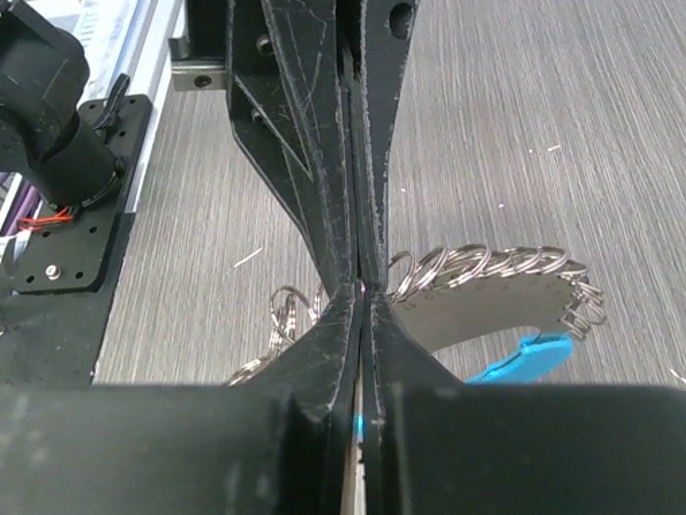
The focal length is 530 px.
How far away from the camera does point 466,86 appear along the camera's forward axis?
1.424 ft

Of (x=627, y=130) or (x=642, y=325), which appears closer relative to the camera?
(x=642, y=325)

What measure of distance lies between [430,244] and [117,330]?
0.228 m

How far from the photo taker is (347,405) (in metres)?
0.075

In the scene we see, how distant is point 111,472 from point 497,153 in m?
0.397

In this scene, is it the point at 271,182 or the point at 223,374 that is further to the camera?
the point at 223,374

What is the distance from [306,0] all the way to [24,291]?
36.8 cm

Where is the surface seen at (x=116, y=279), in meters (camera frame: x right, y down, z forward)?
(-0.168, 0.016, 0.402)

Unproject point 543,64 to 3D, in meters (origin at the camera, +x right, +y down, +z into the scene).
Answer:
(0.170, -0.164, 0.431)

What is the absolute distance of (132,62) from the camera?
0.528 meters

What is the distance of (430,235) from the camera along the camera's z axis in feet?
1.216

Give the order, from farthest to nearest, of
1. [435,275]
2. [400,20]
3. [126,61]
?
[126,61]
[435,275]
[400,20]

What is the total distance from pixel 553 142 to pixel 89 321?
1.202ft

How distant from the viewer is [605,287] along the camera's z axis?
1.075ft

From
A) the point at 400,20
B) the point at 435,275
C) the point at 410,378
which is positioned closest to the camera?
the point at 410,378

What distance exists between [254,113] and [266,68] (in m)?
0.019

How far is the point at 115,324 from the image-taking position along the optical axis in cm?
38.3

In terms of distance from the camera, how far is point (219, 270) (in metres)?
0.390

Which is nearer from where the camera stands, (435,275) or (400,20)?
(400,20)

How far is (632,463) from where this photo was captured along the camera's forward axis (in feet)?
0.102

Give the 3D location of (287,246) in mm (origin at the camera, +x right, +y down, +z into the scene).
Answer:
(-40, -9, 389)

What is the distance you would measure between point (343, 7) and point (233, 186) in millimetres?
302

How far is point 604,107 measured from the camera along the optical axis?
39.8 centimetres
